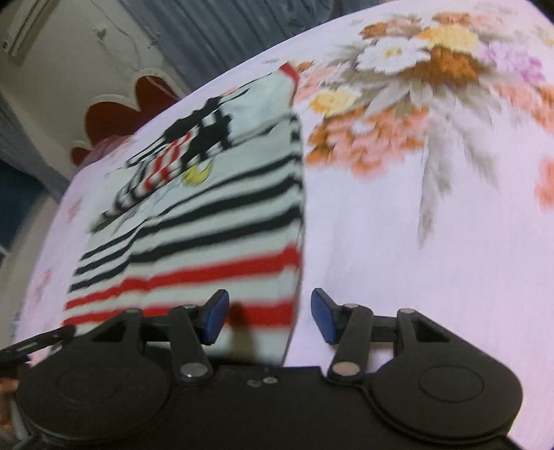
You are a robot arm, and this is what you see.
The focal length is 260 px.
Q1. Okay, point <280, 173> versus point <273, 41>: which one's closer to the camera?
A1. Point <280, 173>.

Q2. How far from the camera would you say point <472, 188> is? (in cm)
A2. 12.8 cm.

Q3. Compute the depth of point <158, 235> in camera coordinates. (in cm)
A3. 25.1 cm.

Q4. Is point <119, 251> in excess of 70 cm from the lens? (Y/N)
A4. N.

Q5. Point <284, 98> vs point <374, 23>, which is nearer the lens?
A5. Point <284, 98>.

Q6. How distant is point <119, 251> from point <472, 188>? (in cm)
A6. 36.4 cm.

